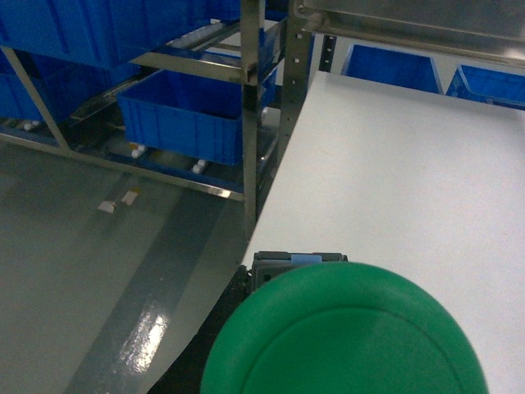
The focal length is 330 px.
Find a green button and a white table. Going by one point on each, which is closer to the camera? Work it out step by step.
Green button: at (349, 332), depth ≈ 7.0 cm
White table: at (394, 180), depth ≈ 41.9 cm
Compare the depths: 7.0 < 41.9
Closer: green button
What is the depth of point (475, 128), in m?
0.499
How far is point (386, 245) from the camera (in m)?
0.350
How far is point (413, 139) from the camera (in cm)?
47.5
